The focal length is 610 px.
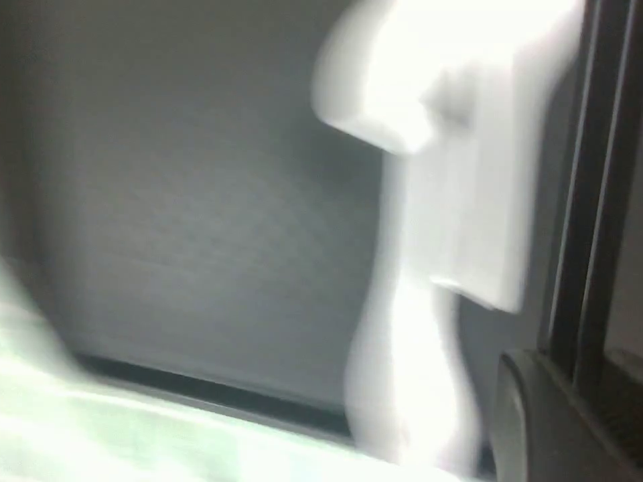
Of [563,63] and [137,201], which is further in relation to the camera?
[137,201]

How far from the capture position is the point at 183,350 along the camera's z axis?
363 millimetres

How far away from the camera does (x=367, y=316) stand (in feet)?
1.030

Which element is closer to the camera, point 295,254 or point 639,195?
point 639,195

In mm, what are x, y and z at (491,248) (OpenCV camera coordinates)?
(78, 3, 280)

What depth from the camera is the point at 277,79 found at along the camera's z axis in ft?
1.005

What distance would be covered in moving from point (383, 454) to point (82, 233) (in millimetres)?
223

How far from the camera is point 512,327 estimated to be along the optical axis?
0.286 m

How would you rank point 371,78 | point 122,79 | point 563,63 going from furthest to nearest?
point 122,79, point 371,78, point 563,63

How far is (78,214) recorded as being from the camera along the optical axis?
0.376 m

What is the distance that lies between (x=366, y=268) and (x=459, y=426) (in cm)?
9.1

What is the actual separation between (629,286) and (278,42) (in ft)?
0.651

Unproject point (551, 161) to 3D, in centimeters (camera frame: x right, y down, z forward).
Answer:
(10.0, -3.5, 26.6)

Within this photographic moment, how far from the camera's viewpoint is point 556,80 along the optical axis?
0.845 ft

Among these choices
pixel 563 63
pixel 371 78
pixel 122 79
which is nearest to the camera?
pixel 563 63

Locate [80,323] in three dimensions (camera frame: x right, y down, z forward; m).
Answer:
(-0.154, 0.053, 0.390)

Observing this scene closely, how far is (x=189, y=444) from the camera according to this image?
0.373 metres

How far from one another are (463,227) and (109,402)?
0.254 m

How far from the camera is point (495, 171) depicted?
0.273 metres

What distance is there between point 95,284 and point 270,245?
0.128 m

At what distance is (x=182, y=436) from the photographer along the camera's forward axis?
37.4cm

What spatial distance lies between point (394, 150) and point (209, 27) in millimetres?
115

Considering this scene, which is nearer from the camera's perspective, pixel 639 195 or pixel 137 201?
pixel 639 195
